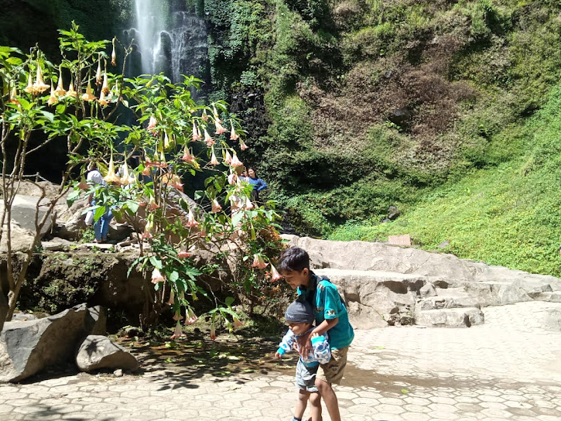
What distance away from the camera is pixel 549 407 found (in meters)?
3.61

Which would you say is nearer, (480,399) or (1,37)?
(480,399)

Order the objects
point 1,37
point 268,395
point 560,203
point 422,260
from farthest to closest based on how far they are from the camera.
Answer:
point 1,37
point 560,203
point 422,260
point 268,395

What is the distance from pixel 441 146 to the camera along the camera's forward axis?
18.4 m

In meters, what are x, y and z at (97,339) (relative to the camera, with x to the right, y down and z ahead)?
(-1.54, 1.09, 4.23)

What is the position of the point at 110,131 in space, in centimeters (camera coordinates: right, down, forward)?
(-152, -70, 444)

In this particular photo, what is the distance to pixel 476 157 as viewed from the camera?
17.9 metres

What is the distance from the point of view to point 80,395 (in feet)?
11.7

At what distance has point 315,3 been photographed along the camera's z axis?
19597 millimetres

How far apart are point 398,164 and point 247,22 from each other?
8.52 m

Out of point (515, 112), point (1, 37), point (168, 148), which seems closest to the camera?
point (168, 148)

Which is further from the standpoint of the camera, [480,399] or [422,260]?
[422,260]

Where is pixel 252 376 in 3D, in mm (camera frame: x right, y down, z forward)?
(-236, 1400, 4249)

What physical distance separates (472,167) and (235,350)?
48.6ft

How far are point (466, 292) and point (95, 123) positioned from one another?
6506 millimetres

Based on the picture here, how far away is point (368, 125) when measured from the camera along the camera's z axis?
62.7 ft

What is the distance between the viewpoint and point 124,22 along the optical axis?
20.4 meters

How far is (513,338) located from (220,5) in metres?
18.6

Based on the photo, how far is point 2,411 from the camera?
3190 mm

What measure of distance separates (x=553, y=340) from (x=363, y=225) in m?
11.6

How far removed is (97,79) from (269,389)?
3.14 metres

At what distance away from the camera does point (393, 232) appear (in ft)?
51.8

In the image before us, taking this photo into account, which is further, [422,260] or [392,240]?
[392,240]
